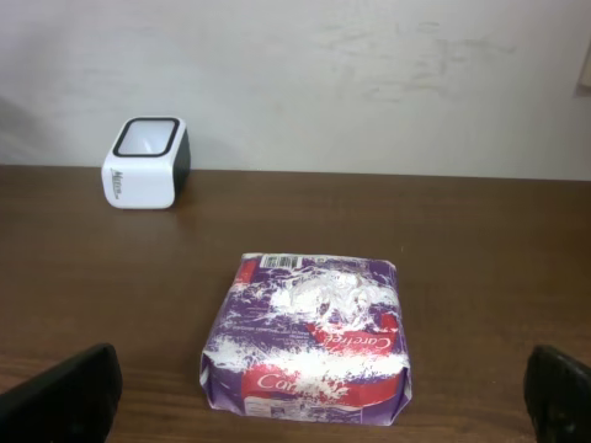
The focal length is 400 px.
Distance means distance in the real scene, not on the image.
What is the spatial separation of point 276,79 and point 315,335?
419 millimetres

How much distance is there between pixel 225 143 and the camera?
0.62 metres

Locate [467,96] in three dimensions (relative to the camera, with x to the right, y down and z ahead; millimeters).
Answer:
(244, -177, 551)

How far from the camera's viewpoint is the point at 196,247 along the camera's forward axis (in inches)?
17.79

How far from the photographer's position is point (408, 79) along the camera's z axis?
0.55 meters

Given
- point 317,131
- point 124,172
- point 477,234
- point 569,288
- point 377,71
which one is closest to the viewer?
point 569,288

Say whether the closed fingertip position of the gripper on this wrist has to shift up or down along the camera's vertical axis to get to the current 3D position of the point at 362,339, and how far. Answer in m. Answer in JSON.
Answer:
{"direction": "down", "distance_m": 0.040}

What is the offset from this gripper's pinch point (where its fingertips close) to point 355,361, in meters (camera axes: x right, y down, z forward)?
(0.031, 0.050, 0.144)

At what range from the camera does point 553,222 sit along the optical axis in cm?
48.9

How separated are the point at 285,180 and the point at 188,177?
148 millimetres

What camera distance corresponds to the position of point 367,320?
0.26m

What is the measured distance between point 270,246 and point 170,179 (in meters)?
0.16

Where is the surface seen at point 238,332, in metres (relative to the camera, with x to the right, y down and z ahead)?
(-0.036, 0.071, 0.256)

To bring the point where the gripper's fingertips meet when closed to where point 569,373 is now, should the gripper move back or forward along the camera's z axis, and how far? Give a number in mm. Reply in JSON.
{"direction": "back", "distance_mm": 20}

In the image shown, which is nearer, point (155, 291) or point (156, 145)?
point (155, 291)

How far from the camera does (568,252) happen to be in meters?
0.43

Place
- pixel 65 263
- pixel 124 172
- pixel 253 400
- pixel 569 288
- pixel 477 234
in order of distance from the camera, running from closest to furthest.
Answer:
pixel 253 400 < pixel 569 288 < pixel 65 263 < pixel 477 234 < pixel 124 172

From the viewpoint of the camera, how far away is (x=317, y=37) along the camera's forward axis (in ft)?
1.75

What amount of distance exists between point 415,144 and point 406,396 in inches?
16.84

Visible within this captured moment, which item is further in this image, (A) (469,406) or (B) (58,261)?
(B) (58,261)

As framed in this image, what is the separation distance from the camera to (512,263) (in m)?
0.41

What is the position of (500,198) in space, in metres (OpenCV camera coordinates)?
(0.289, -0.032, 0.545)

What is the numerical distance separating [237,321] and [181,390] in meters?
0.07

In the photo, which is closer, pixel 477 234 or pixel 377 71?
pixel 477 234

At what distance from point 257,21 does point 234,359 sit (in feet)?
1.49

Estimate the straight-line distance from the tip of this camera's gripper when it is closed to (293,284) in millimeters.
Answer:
197

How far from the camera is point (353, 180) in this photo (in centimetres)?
60.5
